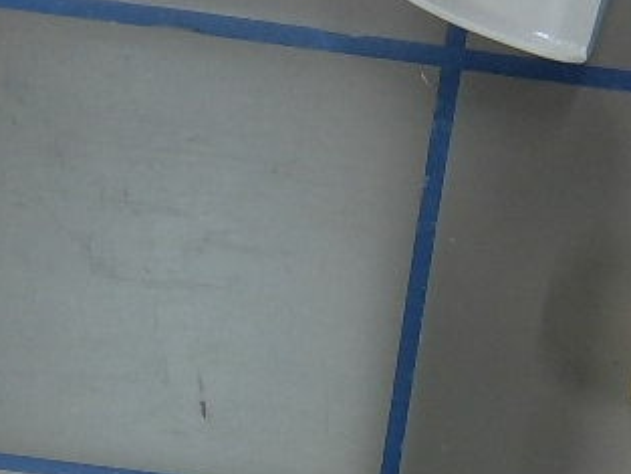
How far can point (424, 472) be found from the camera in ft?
1.607

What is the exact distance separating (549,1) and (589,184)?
0.088 m

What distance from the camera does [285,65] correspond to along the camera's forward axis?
45.9 centimetres

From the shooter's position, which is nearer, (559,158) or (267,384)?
(559,158)

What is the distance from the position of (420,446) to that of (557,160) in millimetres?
163

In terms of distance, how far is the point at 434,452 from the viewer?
48.7 cm

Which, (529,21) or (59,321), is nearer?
(529,21)

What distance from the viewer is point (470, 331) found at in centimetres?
47.4

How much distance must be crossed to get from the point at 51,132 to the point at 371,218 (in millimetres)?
162

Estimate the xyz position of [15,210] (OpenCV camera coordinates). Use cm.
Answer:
(-14.9, -1.3, 48.0)

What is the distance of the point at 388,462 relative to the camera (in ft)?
1.607

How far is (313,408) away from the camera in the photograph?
19.19 inches

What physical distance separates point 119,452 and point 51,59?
203 mm

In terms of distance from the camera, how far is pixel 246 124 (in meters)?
0.464

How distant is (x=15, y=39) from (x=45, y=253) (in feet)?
0.340

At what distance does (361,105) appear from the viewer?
18.07 inches

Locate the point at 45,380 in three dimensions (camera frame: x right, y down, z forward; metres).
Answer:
(-0.141, 0.075, 0.495)

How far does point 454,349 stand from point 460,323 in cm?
1.4

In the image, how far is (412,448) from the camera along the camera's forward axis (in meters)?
0.488

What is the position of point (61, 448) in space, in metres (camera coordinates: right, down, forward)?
(-0.135, 0.113, 0.501)
